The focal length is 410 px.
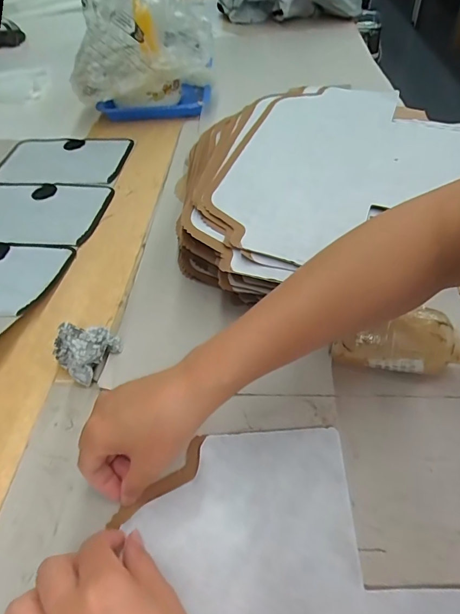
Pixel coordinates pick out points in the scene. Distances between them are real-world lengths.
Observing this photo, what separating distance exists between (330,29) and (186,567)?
3.717 feet

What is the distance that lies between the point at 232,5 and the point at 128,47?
622 millimetres

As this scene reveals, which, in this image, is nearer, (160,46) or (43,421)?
(43,421)

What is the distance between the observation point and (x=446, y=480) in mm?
319

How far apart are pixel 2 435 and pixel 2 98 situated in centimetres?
76.1

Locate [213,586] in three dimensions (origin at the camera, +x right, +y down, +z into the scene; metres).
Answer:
(-0.011, 0.189, 0.289)

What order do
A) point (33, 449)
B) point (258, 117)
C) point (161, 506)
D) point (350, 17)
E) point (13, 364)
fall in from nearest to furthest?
point (161, 506)
point (33, 449)
point (13, 364)
point (258, 117)
point (350, 17)

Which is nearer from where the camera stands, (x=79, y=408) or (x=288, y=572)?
(x=288, y=572)

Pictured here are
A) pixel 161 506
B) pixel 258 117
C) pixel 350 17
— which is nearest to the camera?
pixel 161 506

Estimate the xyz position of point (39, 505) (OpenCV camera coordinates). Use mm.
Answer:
(-152, 158, 338)

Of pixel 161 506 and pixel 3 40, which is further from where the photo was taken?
pixel 3 40

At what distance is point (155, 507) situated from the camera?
0.327 meters

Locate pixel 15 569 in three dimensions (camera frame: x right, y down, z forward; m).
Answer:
(-0.156, 0.190, 0.310)

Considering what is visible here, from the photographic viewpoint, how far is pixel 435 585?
281 mm

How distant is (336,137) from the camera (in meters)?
0.526

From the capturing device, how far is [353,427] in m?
0.348

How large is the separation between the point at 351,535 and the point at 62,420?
0.866 feet

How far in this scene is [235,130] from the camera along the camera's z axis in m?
0.588

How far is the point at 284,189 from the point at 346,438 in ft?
0.912

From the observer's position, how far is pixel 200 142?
0.641 metres

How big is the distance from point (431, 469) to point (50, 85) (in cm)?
99.6

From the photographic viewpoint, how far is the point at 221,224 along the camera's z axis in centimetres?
43.4

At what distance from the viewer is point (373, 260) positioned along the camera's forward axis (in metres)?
0.275
